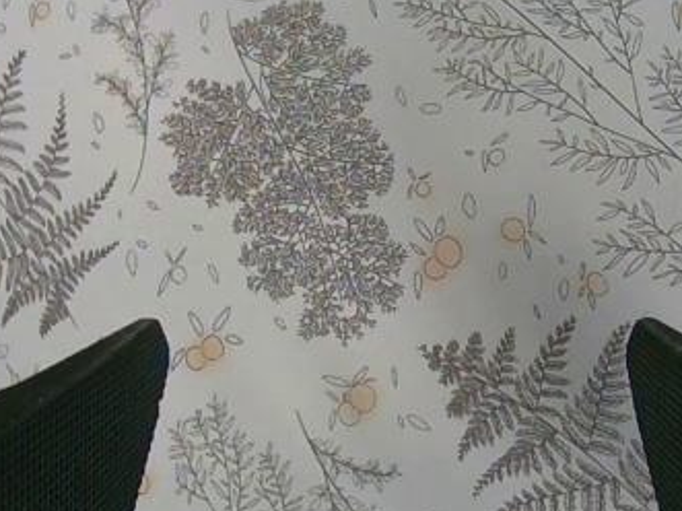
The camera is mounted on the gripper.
- If I'm looking through this camera, how far away is the surface at (174, 231)?
- 319 mm
- How far is the surface at (93, 29) from me, looking through this camera?
- 339 mm
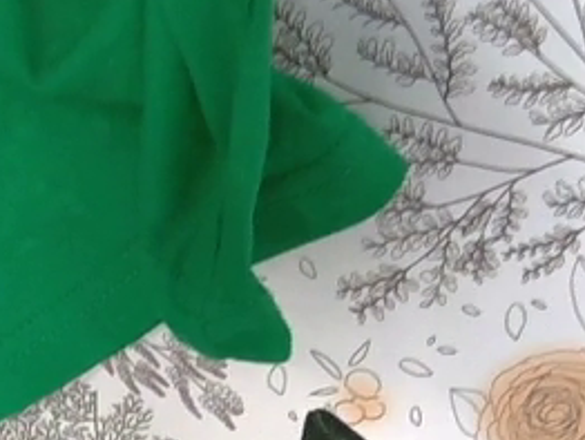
- If I'm looking through this camera, how far away is the surface at (568, 148)?
- 216 mm
- How far is the surface at (79, 126) from me, looking through this camera?
- 215 mm
